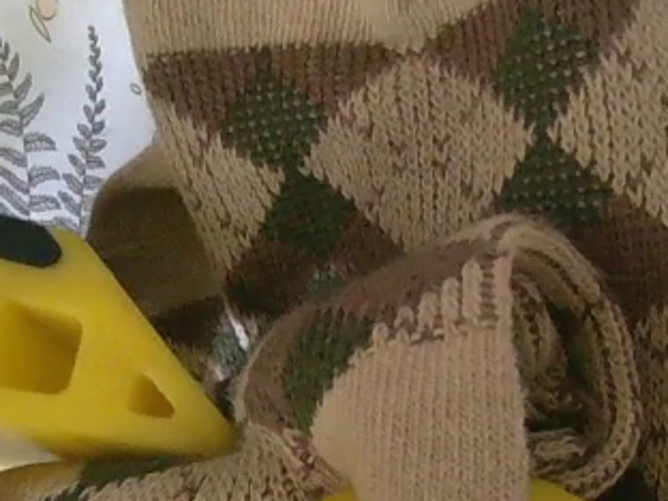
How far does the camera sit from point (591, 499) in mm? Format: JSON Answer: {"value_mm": 97}
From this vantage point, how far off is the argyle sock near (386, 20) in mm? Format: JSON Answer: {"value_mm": 109}
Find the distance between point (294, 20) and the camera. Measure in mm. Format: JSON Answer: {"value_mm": 113}
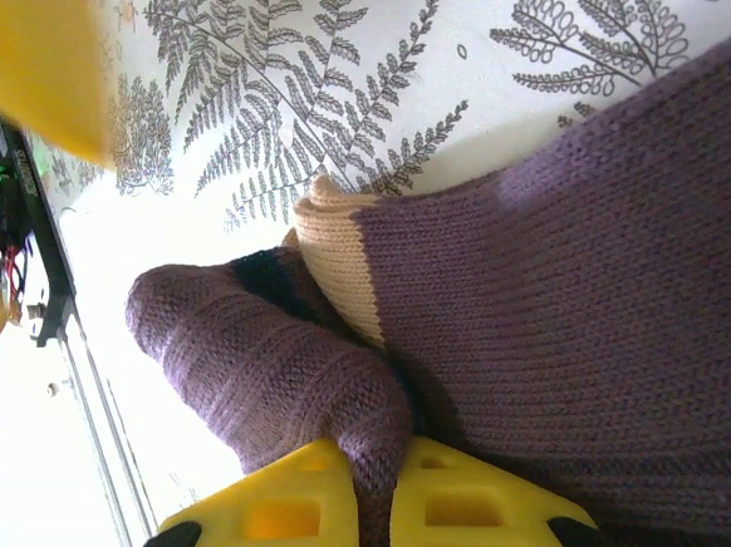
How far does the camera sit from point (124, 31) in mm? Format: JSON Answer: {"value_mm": 207}
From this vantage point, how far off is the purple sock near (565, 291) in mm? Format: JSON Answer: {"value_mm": 71}
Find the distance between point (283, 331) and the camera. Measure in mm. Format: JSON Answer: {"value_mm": 88}
